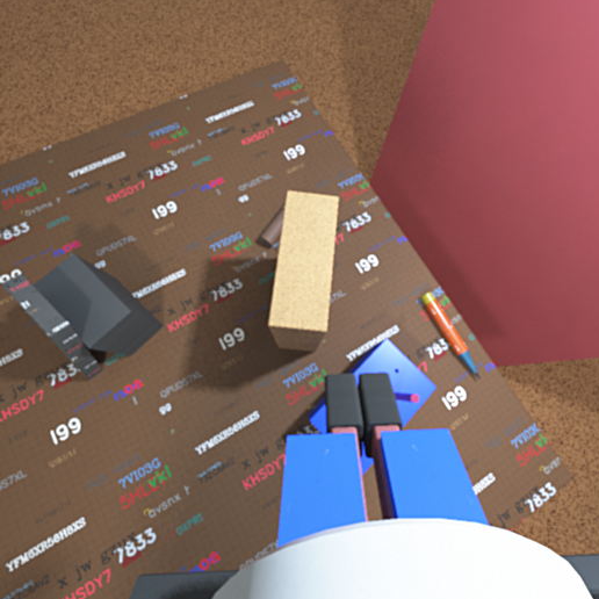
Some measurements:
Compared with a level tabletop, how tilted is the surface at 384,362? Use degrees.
~0°.
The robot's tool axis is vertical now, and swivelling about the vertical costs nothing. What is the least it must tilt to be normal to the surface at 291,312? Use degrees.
~0°.
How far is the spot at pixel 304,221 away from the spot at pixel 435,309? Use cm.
~23.8 cm.
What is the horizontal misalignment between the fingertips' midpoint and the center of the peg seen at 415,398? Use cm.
~8.5 cm.
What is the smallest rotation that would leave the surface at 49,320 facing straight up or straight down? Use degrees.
~20°.
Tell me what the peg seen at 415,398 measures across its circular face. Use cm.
~0.8 cm.
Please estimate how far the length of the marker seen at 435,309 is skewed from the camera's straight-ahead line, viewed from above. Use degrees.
~30°.
